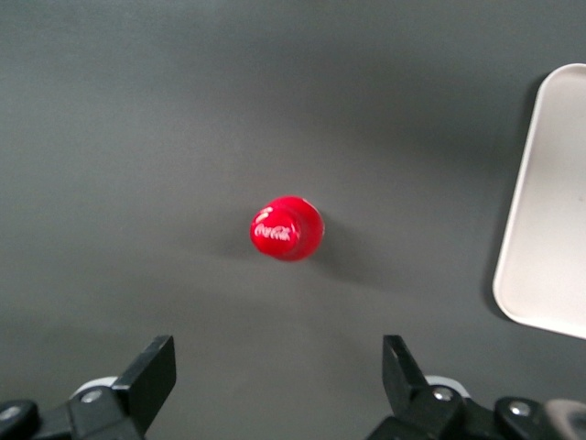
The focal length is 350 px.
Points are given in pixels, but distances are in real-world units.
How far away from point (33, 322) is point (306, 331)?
0.309 metres

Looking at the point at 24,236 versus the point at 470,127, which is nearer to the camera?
the point at 470,127

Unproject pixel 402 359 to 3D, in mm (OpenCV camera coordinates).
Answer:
(34, 45, 114)

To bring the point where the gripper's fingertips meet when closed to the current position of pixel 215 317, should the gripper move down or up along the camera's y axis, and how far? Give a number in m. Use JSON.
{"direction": "down", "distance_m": 0.052}

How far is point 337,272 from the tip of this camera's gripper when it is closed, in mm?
227

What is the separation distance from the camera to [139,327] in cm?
38.8

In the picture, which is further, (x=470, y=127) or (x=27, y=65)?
(x=27, y=65)

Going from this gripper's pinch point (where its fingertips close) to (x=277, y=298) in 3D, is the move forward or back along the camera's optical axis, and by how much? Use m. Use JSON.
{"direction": "forward", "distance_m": 0.225}

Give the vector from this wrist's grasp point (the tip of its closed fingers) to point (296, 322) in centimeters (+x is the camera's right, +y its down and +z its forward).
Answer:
(0.9, 5.6, 22.4)

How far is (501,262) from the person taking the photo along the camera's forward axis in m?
0.365

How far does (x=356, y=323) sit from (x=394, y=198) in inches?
5.44

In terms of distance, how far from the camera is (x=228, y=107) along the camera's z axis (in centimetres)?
38.4

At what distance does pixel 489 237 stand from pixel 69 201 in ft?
1.510

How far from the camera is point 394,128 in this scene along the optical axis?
374 millimetres

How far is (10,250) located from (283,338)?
1.067 ft

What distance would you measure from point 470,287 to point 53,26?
1.777 ft

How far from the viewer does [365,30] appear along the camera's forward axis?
0.376 metres

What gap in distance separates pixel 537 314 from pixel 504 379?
0.247 feet

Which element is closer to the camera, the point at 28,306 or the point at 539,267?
the point at 539,267

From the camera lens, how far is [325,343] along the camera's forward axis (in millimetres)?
376

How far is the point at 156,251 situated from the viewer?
0.388 meters

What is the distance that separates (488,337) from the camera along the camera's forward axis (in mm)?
367

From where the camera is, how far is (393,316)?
1.222 feet

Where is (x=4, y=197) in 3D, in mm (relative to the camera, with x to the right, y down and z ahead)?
(-334, -26, 398)

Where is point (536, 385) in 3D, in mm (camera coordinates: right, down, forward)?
(249, 172, 364)
